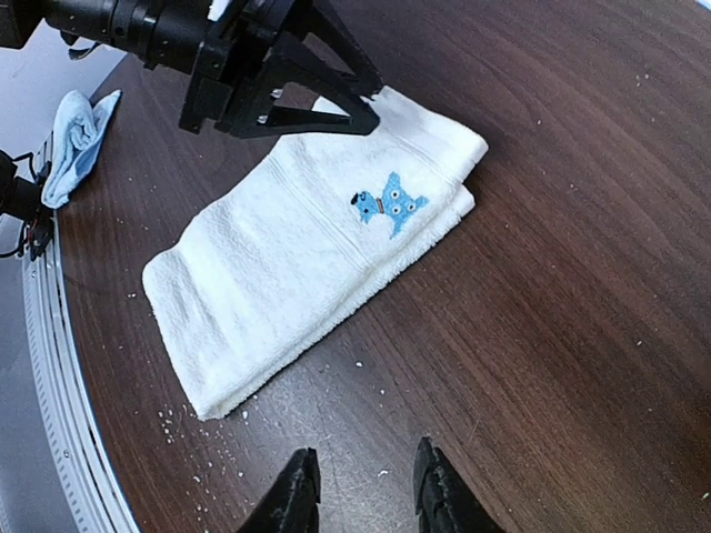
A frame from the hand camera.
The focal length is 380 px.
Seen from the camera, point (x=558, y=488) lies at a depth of 15.8 cm.
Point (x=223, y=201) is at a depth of 28.0 cm.
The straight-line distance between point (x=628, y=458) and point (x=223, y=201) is 32.2 cm.
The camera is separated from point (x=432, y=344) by 20.6 cm.
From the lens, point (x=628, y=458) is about 14.8 cm away.
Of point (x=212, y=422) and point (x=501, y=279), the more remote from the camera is point (x=212, y=422).
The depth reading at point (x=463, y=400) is 19.1 cm.
